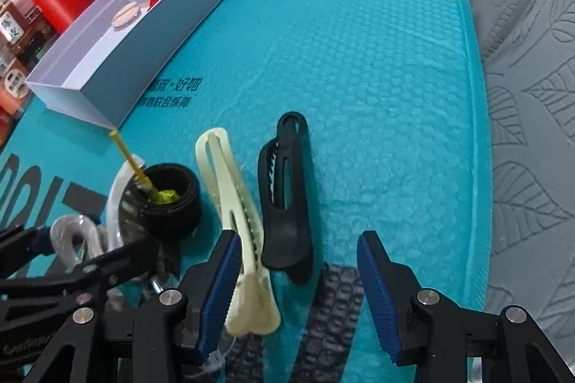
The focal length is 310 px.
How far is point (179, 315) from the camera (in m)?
0.072
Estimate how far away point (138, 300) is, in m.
0.156
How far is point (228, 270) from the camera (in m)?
0.096
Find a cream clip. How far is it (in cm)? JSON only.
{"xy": [235, 215], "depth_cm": 15.5}
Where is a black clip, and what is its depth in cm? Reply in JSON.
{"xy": [285, 200], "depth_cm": 14.1}
